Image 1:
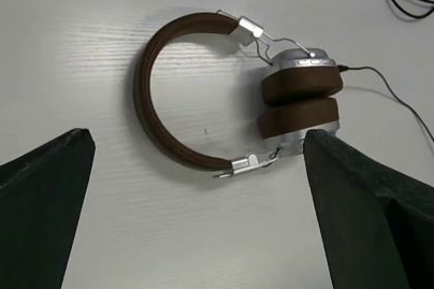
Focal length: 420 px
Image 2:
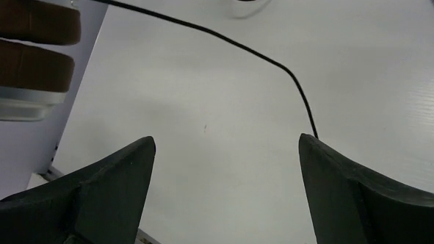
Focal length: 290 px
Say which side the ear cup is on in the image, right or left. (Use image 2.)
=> left
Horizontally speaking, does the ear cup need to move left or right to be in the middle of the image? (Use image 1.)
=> left
